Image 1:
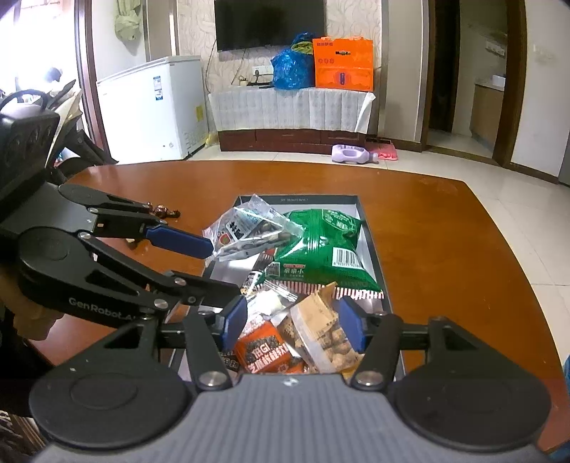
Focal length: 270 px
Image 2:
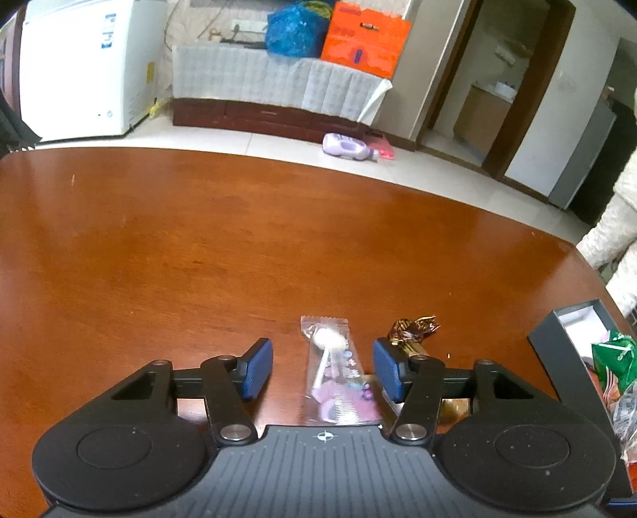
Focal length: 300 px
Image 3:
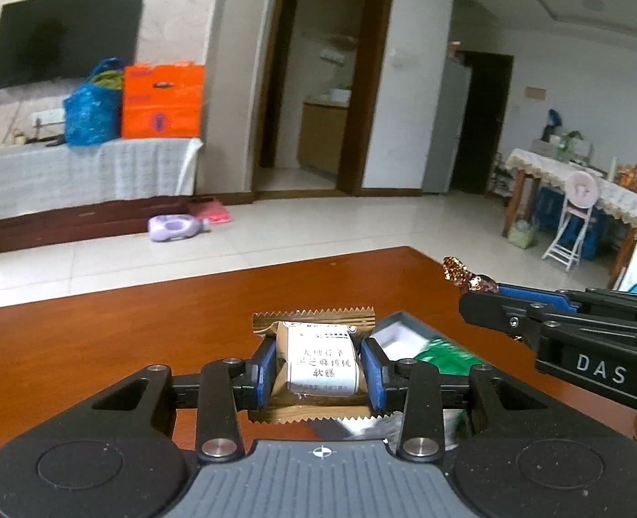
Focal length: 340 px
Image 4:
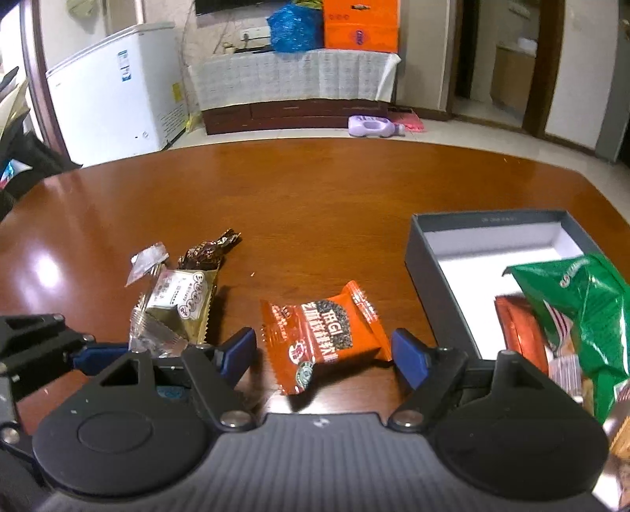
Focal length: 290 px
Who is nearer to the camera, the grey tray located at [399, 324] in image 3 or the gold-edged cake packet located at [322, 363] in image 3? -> The gold-edged cake packet.
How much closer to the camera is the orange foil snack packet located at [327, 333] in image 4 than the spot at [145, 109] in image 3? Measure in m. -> 1.26 meters.
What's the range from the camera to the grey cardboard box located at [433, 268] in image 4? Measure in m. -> 0.16 meters.
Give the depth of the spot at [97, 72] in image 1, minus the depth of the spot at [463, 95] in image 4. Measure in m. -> -1.07 meters.
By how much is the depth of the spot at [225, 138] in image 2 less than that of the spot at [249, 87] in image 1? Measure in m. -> 0.43 meters.
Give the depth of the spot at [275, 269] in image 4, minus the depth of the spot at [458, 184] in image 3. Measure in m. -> -4.12 meters.
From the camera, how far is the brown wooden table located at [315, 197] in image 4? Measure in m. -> 0.28 meters.
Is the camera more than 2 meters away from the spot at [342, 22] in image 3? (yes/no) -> Yes.
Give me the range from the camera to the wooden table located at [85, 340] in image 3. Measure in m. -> 0.31 meters.
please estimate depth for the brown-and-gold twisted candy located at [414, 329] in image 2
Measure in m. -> 0.21 meters.
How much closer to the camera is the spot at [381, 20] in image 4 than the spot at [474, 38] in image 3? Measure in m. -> 2.66 meters.
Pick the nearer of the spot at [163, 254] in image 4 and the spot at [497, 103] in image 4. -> The spot at [163, 254] in image 4.
